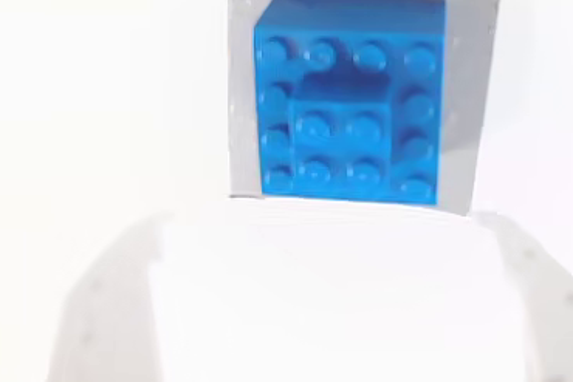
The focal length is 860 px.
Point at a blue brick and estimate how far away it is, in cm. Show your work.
Location: (352, 98)
Endpoints: (255, 95), (441, 100)
Size in pixels = √((441 − 255)² + (100 − 95)²) = 186 px
Actual size ≈ 3.1 cm
Distance from the camera = focal length × actual size / size in pixels = 860 × 3.1 / 186 = 14.3 cm
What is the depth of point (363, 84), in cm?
14.0
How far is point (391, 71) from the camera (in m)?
0.142
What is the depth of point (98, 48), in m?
0.167
